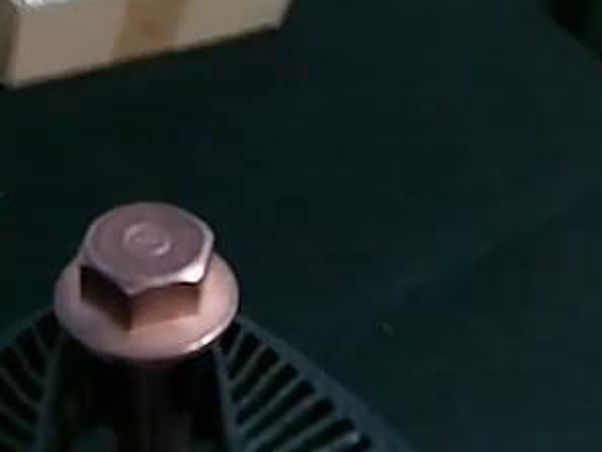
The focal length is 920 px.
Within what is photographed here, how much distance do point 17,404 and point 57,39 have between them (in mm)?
349

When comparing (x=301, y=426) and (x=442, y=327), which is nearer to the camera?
(x=301, y=426)

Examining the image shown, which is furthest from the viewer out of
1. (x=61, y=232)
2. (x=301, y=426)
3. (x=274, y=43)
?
(x=274, y=43)

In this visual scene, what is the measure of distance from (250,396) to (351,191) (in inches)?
14.80

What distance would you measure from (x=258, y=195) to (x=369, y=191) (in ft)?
0.217

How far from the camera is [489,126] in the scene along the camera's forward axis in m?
0.561

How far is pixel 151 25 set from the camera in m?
0.463

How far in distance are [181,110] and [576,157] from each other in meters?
0.252

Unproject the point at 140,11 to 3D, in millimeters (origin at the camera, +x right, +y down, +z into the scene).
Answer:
(-79, -107, 448)

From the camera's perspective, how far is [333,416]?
10.0 cm

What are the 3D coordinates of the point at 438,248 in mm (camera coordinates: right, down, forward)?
(69, 11, 474)

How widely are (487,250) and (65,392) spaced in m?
0.401

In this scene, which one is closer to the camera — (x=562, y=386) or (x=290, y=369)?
(x=290, y=369)

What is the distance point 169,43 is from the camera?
1.601 feet

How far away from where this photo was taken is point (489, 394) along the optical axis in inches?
16.63

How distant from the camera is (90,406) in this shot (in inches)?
4.52

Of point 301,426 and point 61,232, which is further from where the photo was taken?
point 61,232

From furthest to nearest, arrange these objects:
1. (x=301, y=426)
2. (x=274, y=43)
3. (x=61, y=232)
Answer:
(x=274, y=43), (x=61, y=232), (x=301, y=426)

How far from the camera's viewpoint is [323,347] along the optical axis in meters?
0.401

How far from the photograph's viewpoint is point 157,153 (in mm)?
436

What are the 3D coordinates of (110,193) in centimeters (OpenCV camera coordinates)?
(-8.5, -1.4, 40.6)

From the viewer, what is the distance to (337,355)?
40.1cm

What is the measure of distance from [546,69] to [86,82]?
326mm
